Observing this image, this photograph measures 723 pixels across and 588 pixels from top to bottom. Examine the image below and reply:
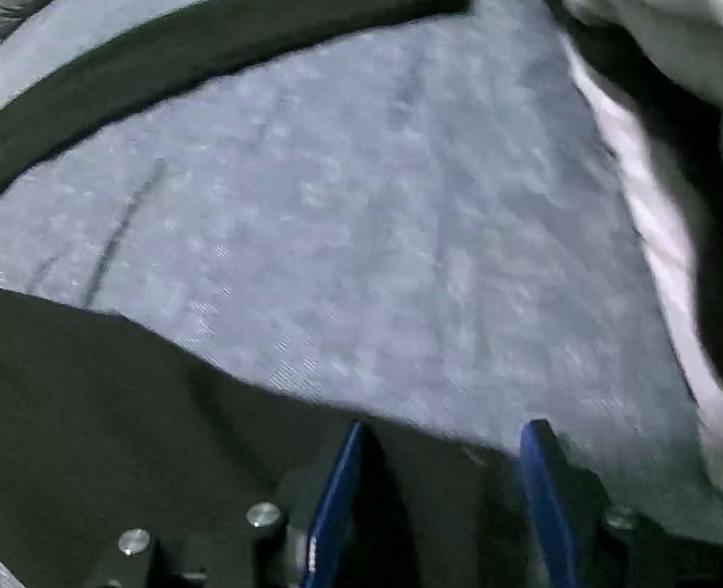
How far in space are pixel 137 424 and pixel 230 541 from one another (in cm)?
12.2

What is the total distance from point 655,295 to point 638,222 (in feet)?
0.102

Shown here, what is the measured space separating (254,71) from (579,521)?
1.037 feet

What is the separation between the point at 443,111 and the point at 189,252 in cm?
14.9

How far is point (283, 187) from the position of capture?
21.4 centimetres

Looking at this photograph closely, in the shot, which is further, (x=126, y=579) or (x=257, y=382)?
(x=257, y=382)

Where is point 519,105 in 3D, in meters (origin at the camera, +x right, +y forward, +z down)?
(0.079, 0.209, -0.101)

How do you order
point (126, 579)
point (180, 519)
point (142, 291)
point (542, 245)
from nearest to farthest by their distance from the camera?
point (126, 579) < point (180, 519) < point (542, 245) < point (142, 291)

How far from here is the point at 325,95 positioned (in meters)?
0.248

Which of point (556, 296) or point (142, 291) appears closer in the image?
point (556, 296)

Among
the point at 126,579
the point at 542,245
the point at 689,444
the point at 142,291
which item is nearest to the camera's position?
the point at 126,579

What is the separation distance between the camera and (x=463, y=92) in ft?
0.739

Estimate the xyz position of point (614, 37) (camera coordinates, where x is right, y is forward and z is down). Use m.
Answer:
(0.109, 0.156, -0.122)

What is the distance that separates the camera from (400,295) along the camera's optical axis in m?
0.171

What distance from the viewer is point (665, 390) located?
0.124 m

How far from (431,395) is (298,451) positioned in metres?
0.051

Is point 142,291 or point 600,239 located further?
point 142,291

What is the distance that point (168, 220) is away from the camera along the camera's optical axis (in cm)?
22.8

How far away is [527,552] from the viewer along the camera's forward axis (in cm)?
11.6

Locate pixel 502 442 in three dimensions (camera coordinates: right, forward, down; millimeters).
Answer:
(45, 134, 49)

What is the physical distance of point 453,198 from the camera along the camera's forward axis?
0.186 meters

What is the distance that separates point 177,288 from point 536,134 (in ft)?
0.620

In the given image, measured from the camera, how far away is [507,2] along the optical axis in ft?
0.884
